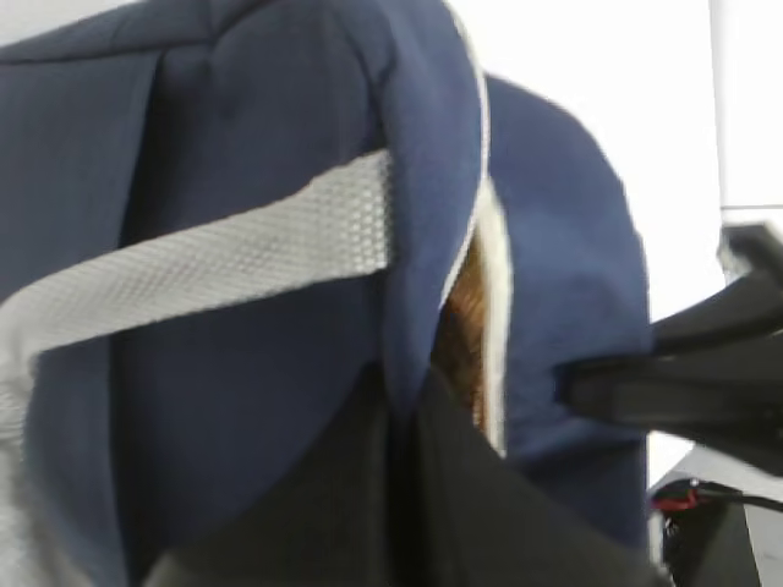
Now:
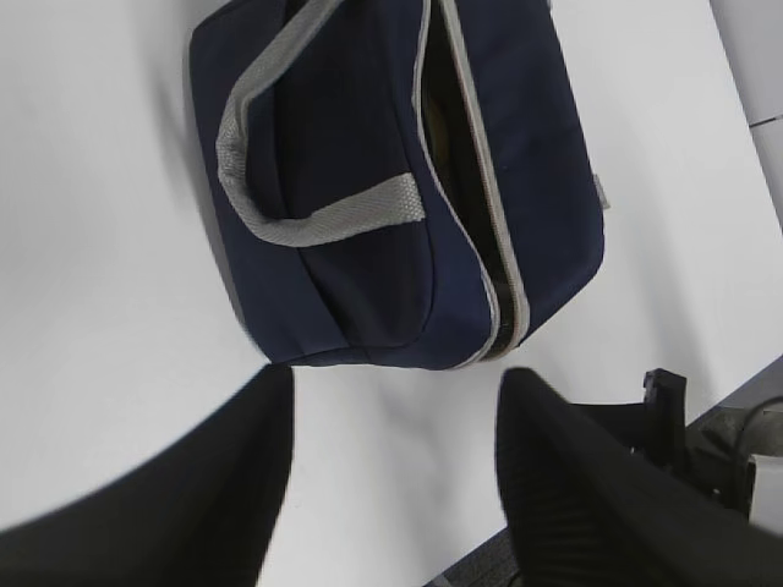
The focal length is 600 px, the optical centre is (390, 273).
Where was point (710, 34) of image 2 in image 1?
[709, 110]
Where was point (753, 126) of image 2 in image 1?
[723, 208]
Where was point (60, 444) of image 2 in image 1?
out of view
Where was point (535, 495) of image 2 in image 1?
on the gripper
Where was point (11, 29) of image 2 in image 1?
out of view
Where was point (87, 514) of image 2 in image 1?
on the gripper
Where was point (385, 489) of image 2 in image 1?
out of view
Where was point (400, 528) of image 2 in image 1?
out of view
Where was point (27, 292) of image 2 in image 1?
out of view
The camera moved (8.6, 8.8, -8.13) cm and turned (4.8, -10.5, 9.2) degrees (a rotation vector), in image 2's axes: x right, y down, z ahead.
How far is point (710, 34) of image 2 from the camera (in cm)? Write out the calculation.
Match in image 1: (709, 110)
Lens distortion: small
Without the rotation = (709, 110) rotated by (-4.8, 10.5, -9.2) degrees = (825, 84)
Disparity in x = 825 - 710 = 115 px
Pixels from centre = 825 - 390 = 435 px
Depth = (focal length * move right - pixels from centre * move ahead) / disparity = (600 * 8.6 - 435 * (-8.13)) / 115 = (5160 - (-3536.55)) / 115 = 8696.55 / 115 = 75.6 cm
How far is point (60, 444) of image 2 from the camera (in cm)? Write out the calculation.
Match in image 1: out of view, so can't triangulate
Depth ≈ 36.7 cm
